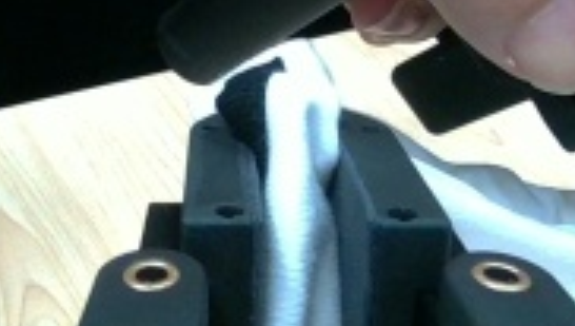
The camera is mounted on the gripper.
Point <279, 169> sits 9 cm from the camera.
Point <456, 261> and point <279, 169> are 3 cm apart.
The distance between the lens and point <276, 93> is 10 cm.
From where the picture was taken, point <383, 210> is about 8 cm away.
The picture puts point <456, 261> at a depth of 8 cm.
The distance from point <276, 93> to point <421, 20> is 5 cm.
How much farther point <421, 20> is than point <374, 150> from the camera: 4 cm.
